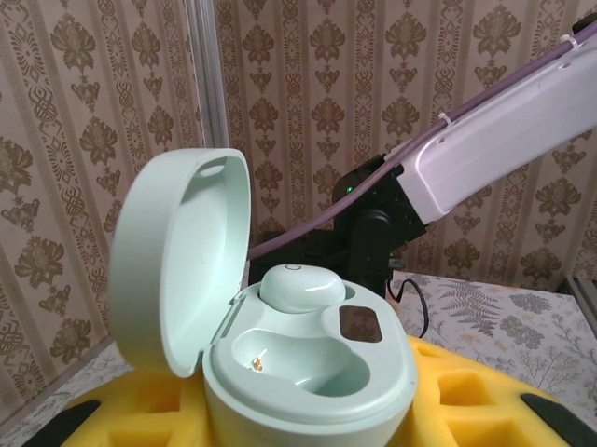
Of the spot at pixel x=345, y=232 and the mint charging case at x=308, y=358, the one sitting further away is the spot at pixel x=345, y=232.
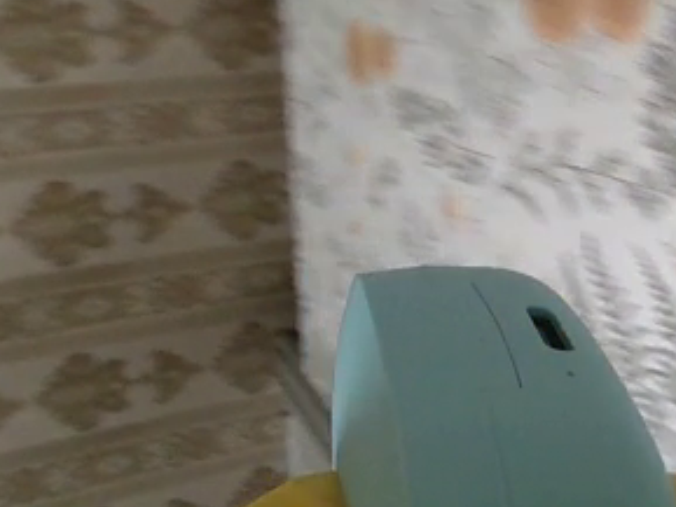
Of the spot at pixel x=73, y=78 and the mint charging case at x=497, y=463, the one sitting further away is the spot at pixel x=73, y=78.
